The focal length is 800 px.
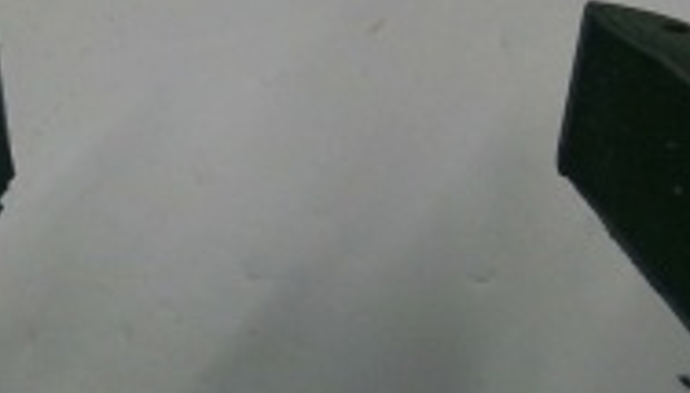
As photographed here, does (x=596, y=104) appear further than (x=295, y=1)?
No

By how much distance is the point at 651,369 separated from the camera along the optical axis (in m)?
0.12

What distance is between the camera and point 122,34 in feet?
0.54

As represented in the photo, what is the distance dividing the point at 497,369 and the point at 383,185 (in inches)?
1.40

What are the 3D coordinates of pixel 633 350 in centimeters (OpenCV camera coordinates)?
(4.1, 2.2, 12.5)

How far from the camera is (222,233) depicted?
0.14 meters

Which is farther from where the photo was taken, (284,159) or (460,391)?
(284,159)

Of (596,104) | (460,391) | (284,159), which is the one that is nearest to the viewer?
(596,104)

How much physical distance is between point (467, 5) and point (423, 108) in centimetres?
2.6

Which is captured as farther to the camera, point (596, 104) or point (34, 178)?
point (34, 178)

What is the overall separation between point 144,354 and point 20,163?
0.05 metres

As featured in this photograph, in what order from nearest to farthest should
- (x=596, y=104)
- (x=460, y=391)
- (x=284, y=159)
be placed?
(x=596, y=104), (x=460, y=391), (x=284, y=159)

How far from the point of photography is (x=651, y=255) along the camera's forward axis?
3.86 inches

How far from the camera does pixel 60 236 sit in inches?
5.58

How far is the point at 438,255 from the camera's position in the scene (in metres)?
0.14

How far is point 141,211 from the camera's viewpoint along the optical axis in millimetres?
143

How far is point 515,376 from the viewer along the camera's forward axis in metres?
0.12

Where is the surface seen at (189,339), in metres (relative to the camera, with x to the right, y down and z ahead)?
(-0.026, 0.023, 0.131)

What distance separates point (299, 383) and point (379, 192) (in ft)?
0.12

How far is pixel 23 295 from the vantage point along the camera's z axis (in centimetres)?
13.7

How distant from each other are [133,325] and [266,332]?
2.3 centimetres

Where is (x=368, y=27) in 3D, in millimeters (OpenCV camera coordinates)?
(4, -34, 159)

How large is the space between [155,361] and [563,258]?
0.219 ft
